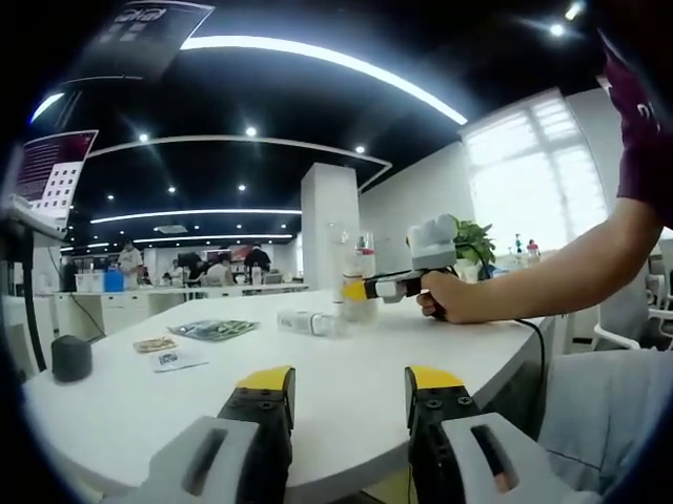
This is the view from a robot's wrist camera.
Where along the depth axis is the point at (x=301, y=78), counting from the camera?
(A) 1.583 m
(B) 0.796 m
A
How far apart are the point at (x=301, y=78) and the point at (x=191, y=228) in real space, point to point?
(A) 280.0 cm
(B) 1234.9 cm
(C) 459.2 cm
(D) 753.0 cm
C
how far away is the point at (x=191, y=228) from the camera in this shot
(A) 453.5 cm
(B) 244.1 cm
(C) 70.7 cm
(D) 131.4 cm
A
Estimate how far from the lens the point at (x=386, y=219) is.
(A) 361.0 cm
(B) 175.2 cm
A
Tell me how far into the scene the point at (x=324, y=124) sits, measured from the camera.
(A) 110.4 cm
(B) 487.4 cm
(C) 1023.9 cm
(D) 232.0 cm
D
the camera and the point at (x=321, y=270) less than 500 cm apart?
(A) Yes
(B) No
A
